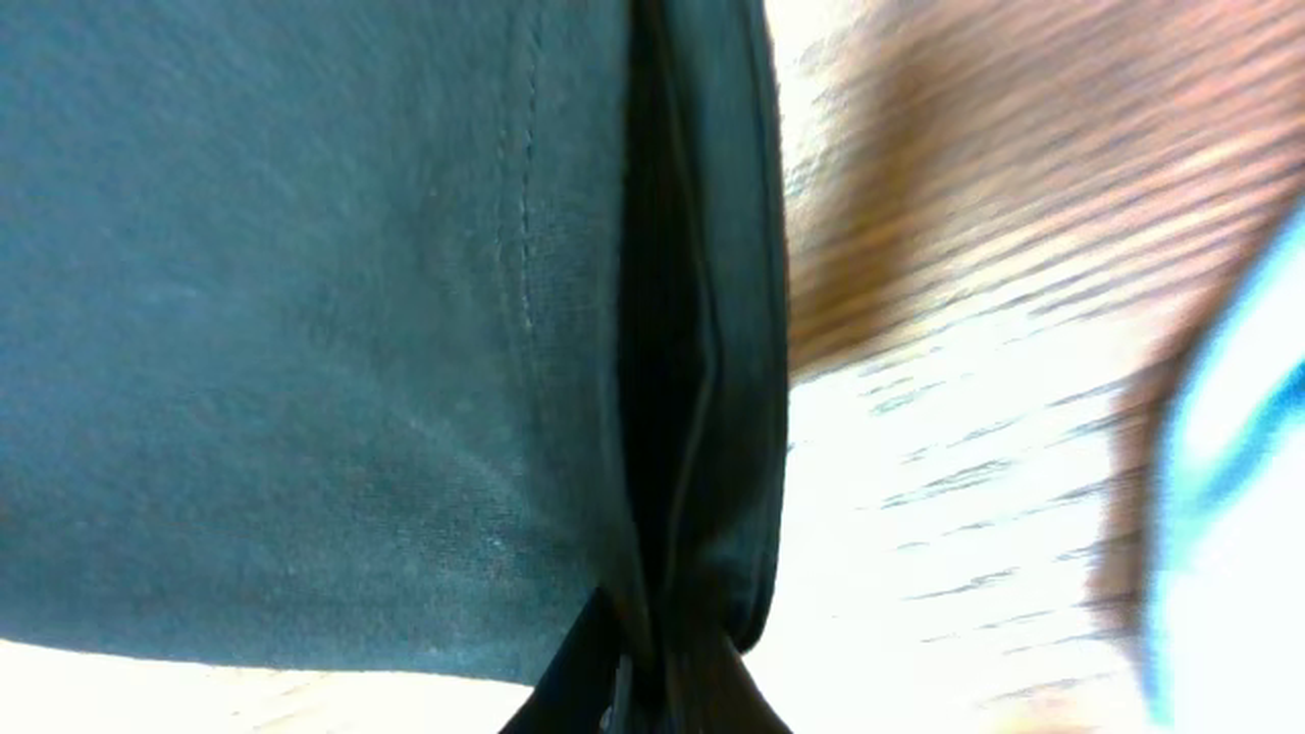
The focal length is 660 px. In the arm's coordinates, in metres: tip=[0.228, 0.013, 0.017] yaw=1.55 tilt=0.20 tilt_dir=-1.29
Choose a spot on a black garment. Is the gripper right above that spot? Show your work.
Black garment: pixel (396, 376)
Going straight down, the gripper lands at: (664, 530)
Offset right in the picture ≈ -0.048 m
Offset up in the picture ≈ 0.019 m
Picture right, in the arm's axes = (cos(yaw), sin(yaw)) = (cos(1.55), sin(1.55)) = (0.021, 1.000)
Picture up, in the arm's axes = (-sin(yaw), cos(yaw)) = (-1.000, 0.021)
Move = offset right × picture right + offset up × picture up = -0.048 × (0.021, 1.000) + 0.019 × (-1.000, 0.021) = (-0.020, -0.048) m
Goal = tip + move = (0.228, 0.013) + (-0.020, -0.048) = (0.208, -0.035) m
Distance to move = √((-0.020)² + (-0.048)²) = 0.052 m
Lined up (within 0.02 m)? 0.052 ≥ 0.02, so no
